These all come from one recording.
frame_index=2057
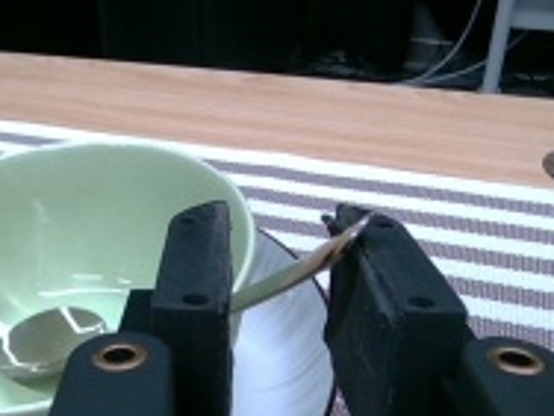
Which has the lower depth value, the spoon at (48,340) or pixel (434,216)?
the spoon at (48,340)
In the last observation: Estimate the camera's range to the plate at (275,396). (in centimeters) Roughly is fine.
21 centimeters
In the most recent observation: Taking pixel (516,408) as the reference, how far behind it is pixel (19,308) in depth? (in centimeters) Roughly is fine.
16 centimeters
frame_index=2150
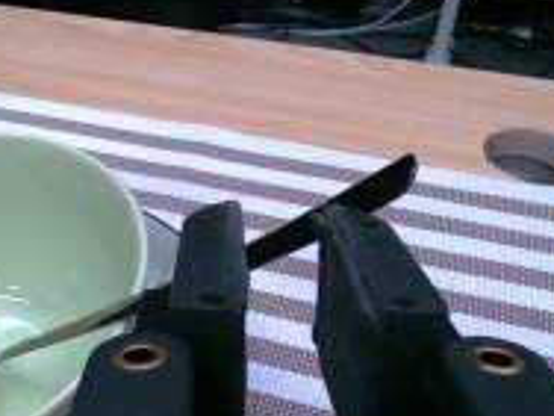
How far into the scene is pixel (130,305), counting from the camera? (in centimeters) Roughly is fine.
13 centimeters
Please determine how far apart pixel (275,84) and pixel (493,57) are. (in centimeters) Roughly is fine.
163 centimeters
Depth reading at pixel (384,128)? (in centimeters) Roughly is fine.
35 centimeters
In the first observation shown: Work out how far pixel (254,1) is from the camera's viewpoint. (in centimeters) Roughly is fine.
169 centimeters
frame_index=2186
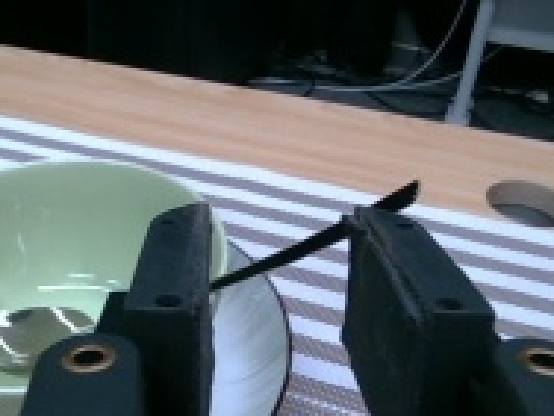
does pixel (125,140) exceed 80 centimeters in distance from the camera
no
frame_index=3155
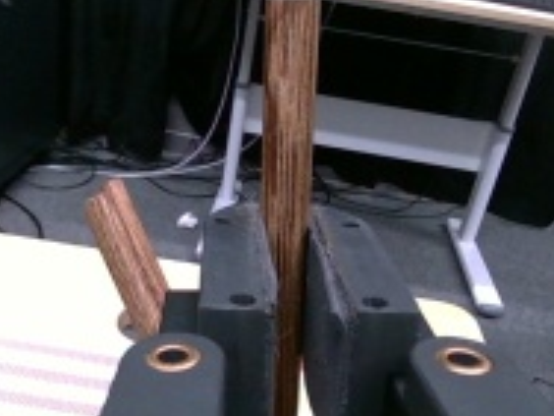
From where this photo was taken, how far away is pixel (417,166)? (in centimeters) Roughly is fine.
220 centimeters
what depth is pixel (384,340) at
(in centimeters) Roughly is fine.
8 centimeters
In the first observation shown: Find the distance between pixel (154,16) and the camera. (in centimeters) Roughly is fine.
149 centimeters
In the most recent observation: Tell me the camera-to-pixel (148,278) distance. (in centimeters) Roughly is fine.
17 centimeters
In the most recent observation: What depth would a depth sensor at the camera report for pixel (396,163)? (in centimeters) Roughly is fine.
222 centimeters
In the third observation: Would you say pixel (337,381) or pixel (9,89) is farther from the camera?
pixel (9,89)
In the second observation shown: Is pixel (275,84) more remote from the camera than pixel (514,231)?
yes
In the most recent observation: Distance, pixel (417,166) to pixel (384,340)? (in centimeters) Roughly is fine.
217 centimeters
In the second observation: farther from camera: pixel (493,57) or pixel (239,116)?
pixel (493,57)
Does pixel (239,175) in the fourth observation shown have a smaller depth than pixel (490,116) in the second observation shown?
no
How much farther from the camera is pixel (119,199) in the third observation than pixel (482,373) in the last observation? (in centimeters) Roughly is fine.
19 centimeters
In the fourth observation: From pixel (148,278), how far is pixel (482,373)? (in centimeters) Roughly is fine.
11 centimeters
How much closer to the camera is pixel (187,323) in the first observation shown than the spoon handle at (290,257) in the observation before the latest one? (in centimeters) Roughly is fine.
11 centimeters
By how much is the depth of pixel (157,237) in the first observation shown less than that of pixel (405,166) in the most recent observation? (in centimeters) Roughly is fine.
198 centimeters
